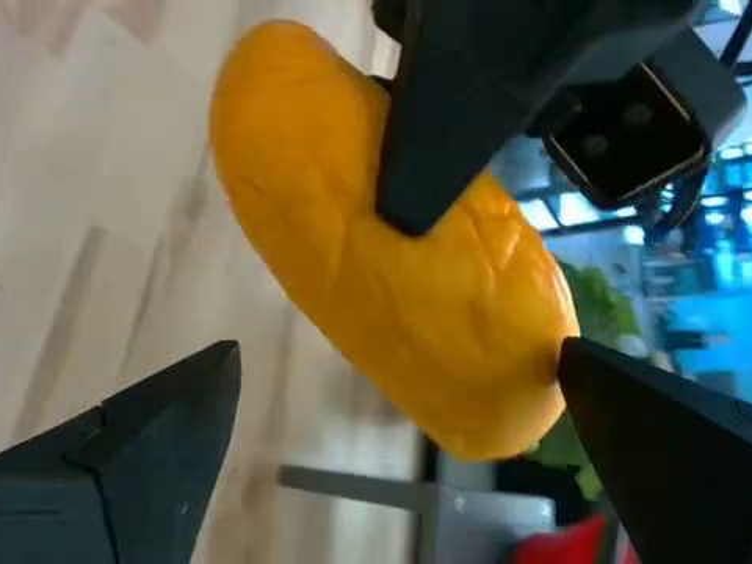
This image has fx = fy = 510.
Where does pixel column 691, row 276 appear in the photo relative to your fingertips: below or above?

above

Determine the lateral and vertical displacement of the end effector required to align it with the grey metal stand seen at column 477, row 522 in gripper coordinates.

6.4 centimeters right / 21.2 centimeters down

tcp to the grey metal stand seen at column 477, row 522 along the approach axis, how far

16.2 centimeters

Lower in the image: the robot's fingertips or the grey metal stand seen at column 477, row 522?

the grey metal stand seen at column 477, row 522

